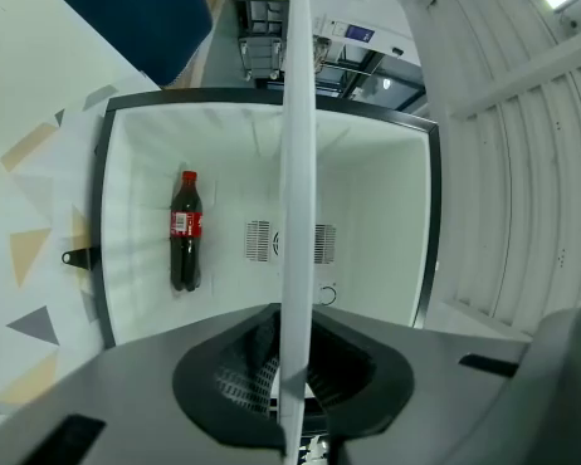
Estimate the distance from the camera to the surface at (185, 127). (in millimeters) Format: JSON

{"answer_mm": 210}

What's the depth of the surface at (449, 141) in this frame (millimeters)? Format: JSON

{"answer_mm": 1373}

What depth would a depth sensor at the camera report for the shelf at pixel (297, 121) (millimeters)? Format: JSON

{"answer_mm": 78}

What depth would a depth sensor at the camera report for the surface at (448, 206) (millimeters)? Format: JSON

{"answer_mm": 1509}

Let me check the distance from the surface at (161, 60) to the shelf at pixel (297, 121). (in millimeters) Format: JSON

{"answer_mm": 591}

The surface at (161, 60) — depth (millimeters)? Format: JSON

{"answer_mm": 329}

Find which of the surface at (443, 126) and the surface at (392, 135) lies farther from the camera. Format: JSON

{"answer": "surface at (443, 126)"}

